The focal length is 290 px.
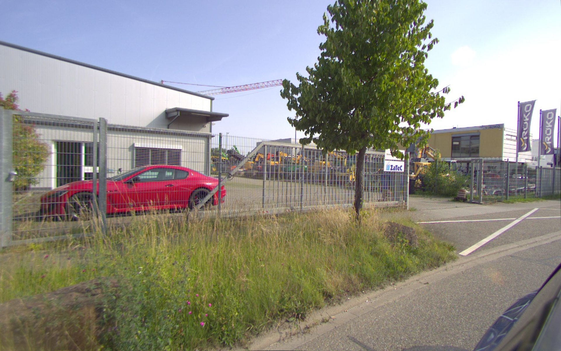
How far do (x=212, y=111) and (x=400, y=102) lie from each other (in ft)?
69.6

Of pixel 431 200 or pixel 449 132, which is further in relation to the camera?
pixel 449 132

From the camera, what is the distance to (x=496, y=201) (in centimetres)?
1507

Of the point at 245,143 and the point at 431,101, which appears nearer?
the point at 431,101

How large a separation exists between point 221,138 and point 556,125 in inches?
947

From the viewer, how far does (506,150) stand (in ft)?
125

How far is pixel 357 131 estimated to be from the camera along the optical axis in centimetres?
533

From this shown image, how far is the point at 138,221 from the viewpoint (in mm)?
6408

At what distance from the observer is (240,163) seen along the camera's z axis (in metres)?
7.30

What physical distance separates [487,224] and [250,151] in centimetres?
726

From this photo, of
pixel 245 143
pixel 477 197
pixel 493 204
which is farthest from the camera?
pixel 477 197

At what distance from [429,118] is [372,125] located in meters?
0.92

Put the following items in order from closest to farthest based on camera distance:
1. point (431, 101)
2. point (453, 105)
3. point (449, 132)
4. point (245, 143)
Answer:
point (431, 101)
point (453, 105)
point (245, 143)
point (449, 132)

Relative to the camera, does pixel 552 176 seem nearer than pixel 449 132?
Yes

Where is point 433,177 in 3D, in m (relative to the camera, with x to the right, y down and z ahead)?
(10.61, 0.39, 19.67)

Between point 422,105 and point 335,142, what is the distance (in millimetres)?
1530

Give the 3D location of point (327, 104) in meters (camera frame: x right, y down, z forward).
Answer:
(0.88, -1.13, 5.07)

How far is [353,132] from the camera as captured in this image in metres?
5.32

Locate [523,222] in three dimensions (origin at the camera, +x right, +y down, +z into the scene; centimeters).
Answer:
(774, 153, 911)

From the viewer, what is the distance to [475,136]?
147 feet

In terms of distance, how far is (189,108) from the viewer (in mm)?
27321

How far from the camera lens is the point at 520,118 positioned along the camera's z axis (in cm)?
1837

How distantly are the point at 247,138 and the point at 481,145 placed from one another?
4408 centimetres
